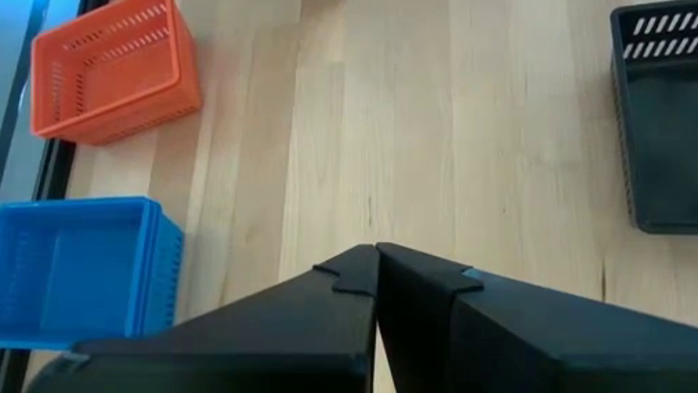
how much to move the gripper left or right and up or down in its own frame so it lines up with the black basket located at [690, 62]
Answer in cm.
Right by 26.4 cm, up by 3.3 cm

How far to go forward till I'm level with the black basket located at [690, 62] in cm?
25.5 cm

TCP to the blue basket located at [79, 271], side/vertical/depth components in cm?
Left by 23.7 cm, down by 14.9 cm, forward by 25.5 cm

